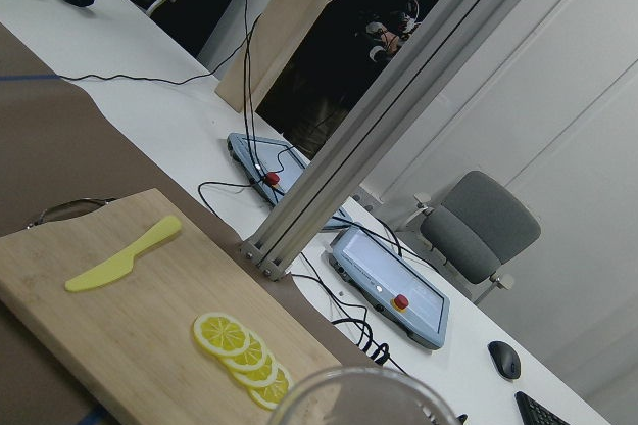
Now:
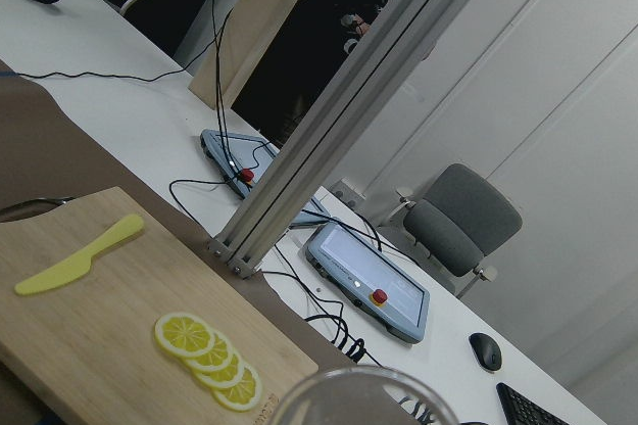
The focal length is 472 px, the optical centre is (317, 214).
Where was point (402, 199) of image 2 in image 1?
[420, 205]
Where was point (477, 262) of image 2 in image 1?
[494, 269]
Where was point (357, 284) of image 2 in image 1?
[379, 289]
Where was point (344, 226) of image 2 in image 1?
[366, 231]
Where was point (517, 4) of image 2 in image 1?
[540, 12]
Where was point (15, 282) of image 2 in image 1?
[65, 279]
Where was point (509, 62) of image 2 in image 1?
[532, 70]
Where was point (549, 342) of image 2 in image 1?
[565, 353]
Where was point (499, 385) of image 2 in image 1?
[518, 394]
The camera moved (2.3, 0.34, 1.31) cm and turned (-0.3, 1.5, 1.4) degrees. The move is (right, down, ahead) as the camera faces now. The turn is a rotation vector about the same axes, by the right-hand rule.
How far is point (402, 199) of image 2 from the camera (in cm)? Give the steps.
Same point in image 1: (420, 205)
Lens distortion: small
Without the rotation = (420, 205) rotated by (0.3, -1.5, -1.4) degrees = (407, 200)
Shift in x = 407 − 402 = 5 px, too small to triangulate
Depth ≈ 228.6 cm
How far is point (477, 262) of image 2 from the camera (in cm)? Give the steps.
Same point in image 1: (494, 269)
Lens distortion: small
Without the rotation = (494, 269) rotated by (0.3, -1.5, -1.4) degrees = (481, 262)
Shift in x = 481 − 477 = 4 px, too small to triangulate
Depth ≈ 219.4 cm
